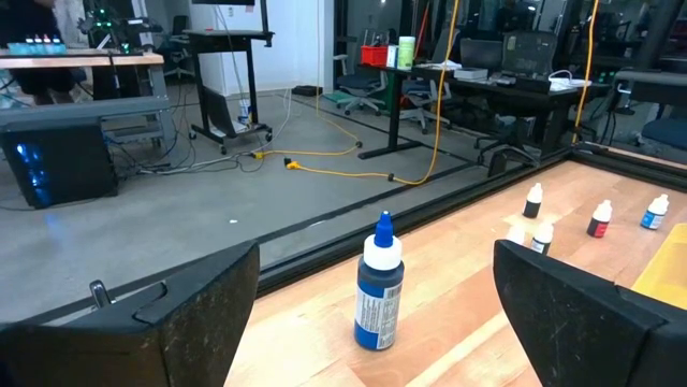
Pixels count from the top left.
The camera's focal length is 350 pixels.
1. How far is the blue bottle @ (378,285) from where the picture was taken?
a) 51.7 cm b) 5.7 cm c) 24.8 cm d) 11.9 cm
c)
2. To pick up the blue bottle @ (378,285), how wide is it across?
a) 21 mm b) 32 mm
b)
